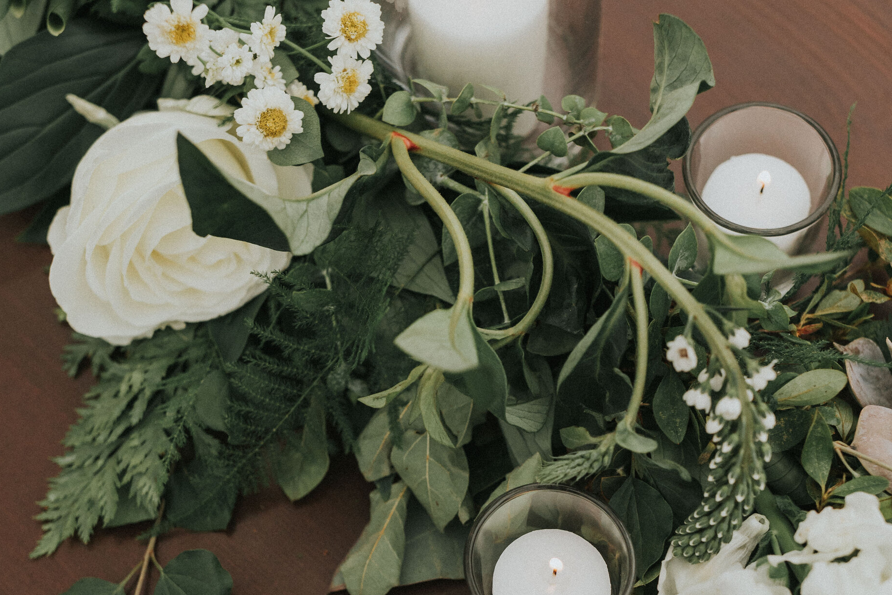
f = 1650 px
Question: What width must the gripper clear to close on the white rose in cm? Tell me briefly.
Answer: In reality, the white rose is 7.7 cm wide.

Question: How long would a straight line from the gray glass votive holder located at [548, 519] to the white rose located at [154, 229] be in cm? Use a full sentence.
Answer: The gray glass votive holder located at [548, 519] and the white rose located at [154, 229] are 17.2 cm apart.

